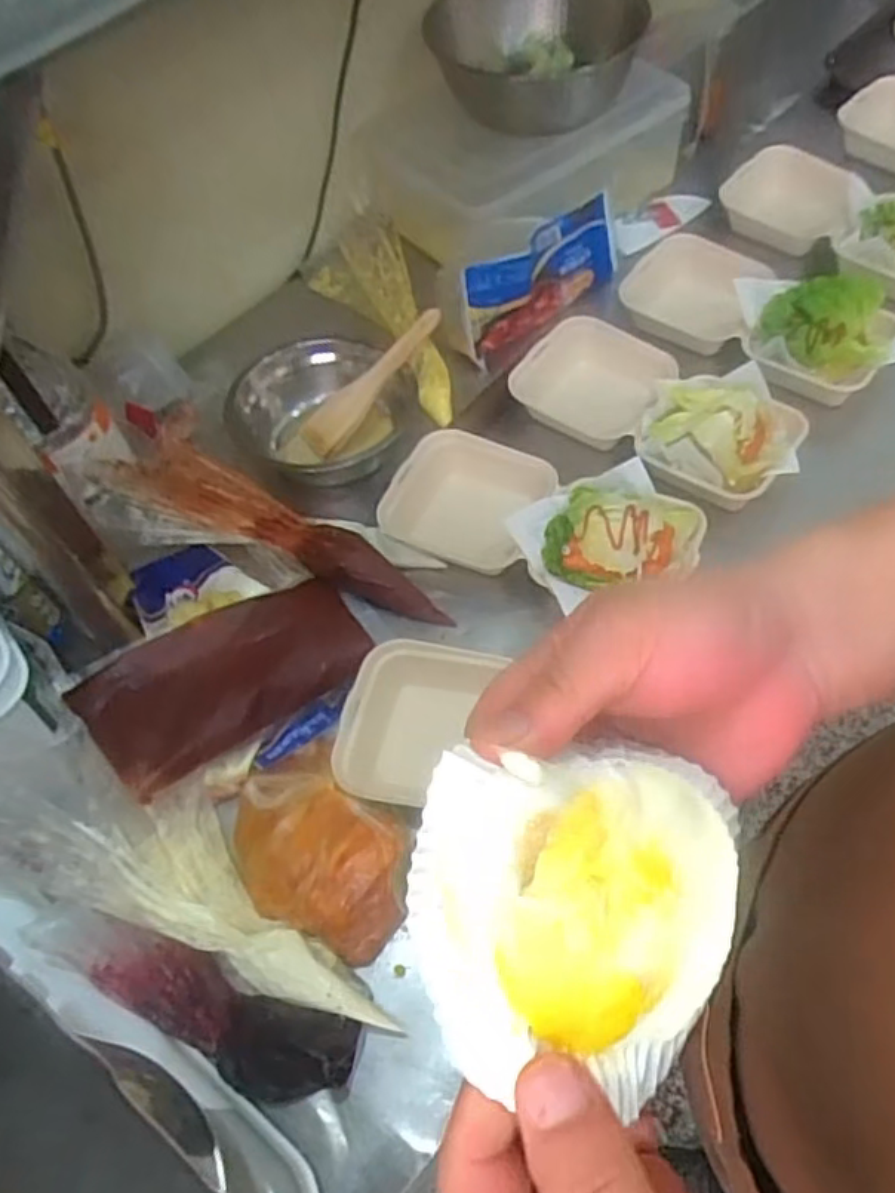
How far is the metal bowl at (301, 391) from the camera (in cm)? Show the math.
Endpoints: (227, 405), (415, 405)
True span: about 20.1 cm
Span in pixels = 415 - 227 = 188 px
Focal length: about 830 px
Depth = focal length * true span / span in pixels = 830 * 20.1 / 188 = 88.7 cm
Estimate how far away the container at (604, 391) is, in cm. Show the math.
Endpoints: (529, 350), (635, 432)
True span: about 14.9 cm
Span in pixels = sqrt((635 - 529)^2 + (432 - 350)^2) = 134 px
Depth = focal length * true span / span in pixels = 830 * 14.9 / 134 = 92.3 cm
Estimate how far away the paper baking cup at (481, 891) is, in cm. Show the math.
Endpoints: (622, 746), (624, 1124)
True span: about 11.4 cm
Span in pixels = sqrt((624 - 622)^2 + (1124 - 746)^2) = 378 px
Depth = focal length * true span / span in pixels = 830 * 11.4 / 378 = 25.0 cm
